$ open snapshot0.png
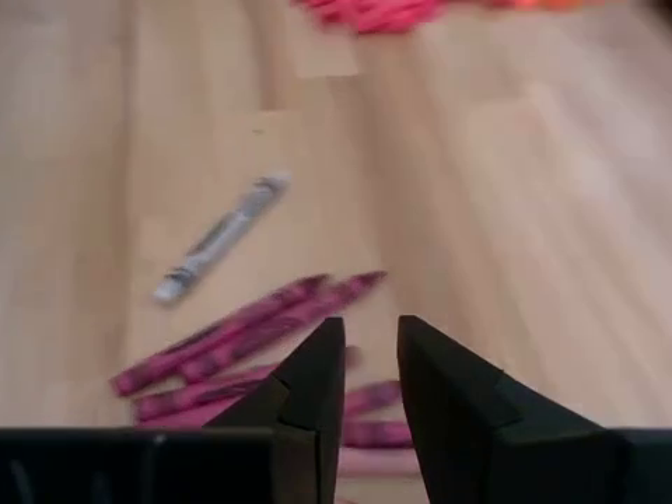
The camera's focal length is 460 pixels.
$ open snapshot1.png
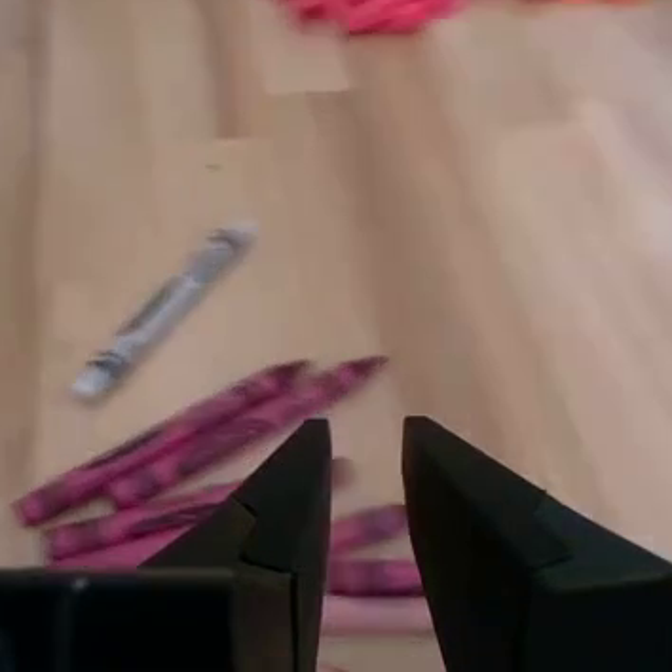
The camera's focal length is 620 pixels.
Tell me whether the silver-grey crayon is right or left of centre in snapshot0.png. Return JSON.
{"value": "left"}
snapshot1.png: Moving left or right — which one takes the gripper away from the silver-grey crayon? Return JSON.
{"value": "right"}
